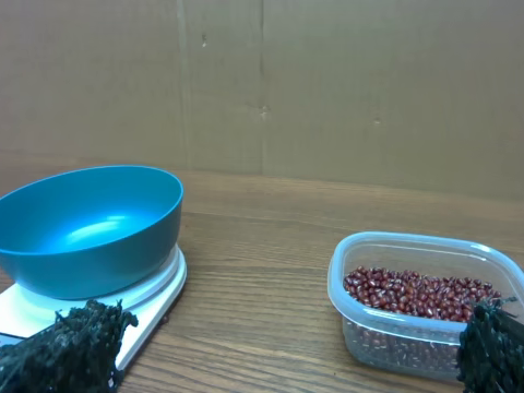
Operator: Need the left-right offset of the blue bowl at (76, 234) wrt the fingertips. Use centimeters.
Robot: 23.5cm left.
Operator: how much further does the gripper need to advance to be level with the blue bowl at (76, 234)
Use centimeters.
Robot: 25.0cm.
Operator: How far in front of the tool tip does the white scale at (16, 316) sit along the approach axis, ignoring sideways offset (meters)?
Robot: 0.157m.
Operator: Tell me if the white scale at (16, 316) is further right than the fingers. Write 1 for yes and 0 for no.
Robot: 0
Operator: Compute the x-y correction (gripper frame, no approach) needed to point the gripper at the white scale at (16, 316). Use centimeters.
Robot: 24.1cm left and 14.9cm down.
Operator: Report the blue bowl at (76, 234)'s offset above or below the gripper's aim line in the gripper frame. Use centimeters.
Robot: 12.3cm down.
